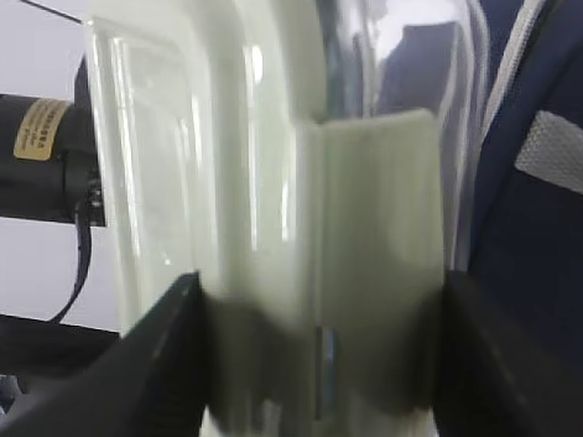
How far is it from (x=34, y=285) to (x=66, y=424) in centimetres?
102.2

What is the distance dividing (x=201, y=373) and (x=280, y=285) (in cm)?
2.4

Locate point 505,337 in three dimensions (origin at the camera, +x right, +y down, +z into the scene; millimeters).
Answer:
(32, 18, 90)

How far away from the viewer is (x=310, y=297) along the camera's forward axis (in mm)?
90

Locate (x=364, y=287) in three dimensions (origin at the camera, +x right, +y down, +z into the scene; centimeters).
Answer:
(1.1, 1.0, 8.9)

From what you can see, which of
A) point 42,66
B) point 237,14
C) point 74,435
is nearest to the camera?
point 74,435

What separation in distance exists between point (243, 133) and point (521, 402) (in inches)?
2.12

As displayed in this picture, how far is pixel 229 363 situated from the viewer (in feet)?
0.353

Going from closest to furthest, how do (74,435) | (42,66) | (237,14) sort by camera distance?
1. (74,435)
2. (237,14)
3. (42,66)

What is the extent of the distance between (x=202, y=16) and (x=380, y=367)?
0.200ft

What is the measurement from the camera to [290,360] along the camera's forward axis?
0.315ft

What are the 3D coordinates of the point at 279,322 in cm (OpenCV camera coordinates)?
(-0.2, 1.6, 9.5)

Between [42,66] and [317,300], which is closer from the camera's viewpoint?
[317,300]

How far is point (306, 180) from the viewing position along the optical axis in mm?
85

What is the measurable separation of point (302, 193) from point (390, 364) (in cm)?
3.1

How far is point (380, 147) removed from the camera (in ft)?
0.271

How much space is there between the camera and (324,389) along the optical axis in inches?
3.72

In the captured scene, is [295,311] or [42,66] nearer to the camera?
[295,311]

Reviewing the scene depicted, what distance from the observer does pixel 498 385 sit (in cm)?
7.9

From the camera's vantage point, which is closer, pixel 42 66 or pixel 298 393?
pixel 298 393

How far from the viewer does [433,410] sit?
111 millimetres

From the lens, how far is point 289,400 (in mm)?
99
